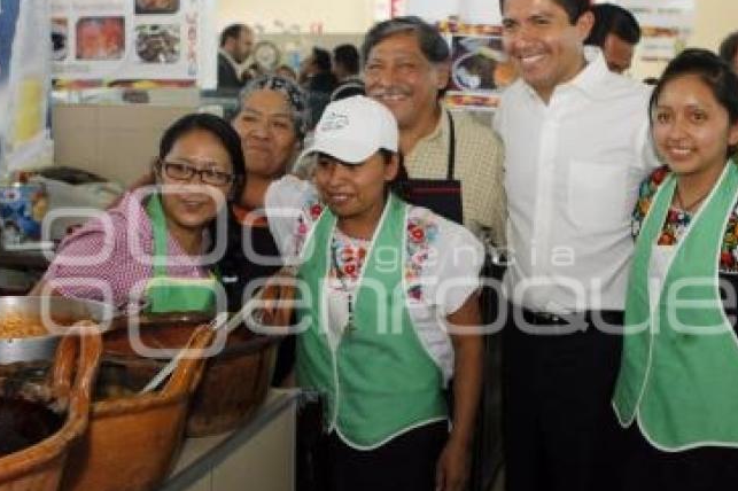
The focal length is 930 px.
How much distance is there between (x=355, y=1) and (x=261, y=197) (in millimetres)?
12245

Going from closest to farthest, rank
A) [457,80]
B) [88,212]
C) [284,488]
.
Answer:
[284,488], [88,212], [457,80]

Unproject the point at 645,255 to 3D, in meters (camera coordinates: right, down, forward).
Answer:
(0.58, 0.02, 1.95)

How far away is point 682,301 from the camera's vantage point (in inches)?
71.9

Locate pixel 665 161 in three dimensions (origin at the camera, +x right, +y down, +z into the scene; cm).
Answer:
(64, -18, 204)

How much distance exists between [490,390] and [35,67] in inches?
81.8

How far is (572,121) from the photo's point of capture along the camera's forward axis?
2.26m

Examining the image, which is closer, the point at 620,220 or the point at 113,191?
the point at 620,220

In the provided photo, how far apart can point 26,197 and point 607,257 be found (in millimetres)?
2032

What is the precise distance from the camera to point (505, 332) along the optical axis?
2426 mm

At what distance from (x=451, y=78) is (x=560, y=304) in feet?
5.81

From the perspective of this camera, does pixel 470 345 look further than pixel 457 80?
No

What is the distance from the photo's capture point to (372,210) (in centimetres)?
190

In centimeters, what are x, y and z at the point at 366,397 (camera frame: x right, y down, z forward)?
(0, 31, 189)

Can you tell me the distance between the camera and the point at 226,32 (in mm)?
7063

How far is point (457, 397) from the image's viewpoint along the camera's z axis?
1.97 m

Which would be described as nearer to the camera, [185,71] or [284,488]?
[284,488]

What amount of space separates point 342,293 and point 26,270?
1737mm

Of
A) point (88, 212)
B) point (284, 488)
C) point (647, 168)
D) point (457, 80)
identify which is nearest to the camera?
point (284, 488)

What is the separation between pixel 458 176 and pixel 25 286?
1.83m

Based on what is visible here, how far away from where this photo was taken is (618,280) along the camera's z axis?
87.6 inches

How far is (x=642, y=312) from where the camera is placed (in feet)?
6.42

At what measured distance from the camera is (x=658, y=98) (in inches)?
74.8
